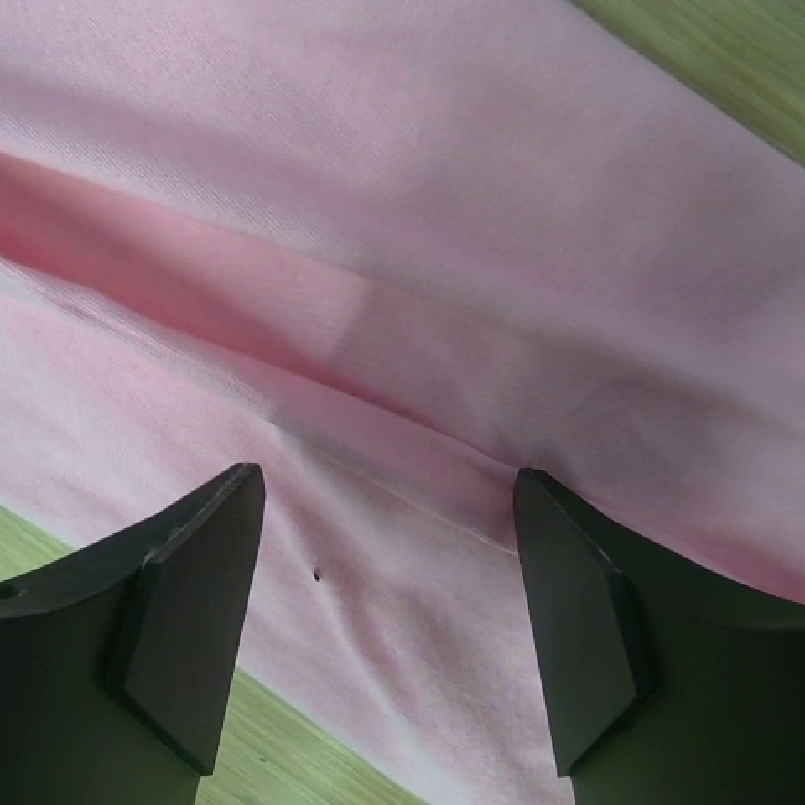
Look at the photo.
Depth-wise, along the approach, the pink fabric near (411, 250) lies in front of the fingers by 3.7 centimetres.
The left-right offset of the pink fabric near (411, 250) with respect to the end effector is 0.6 centimetres to the right.
